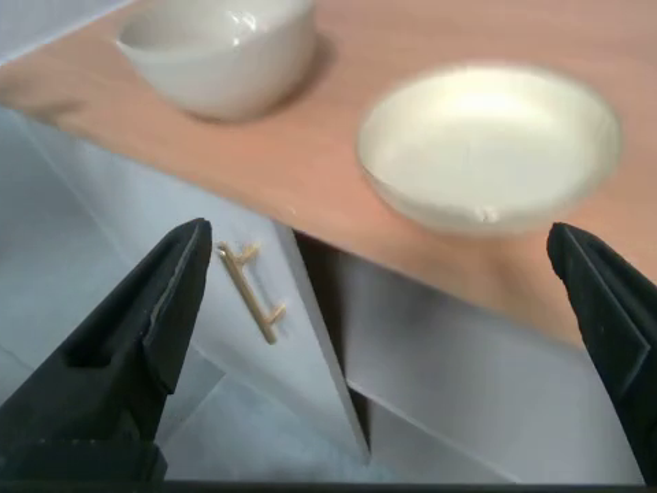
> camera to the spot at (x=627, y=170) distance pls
It's roughly 260 mm from the lens.
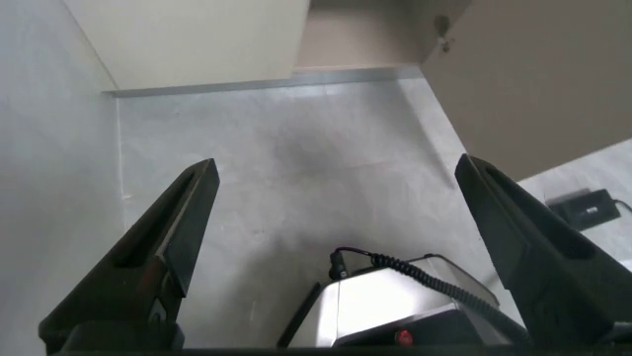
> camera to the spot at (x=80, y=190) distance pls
It's roughly 534 mm from the lens.
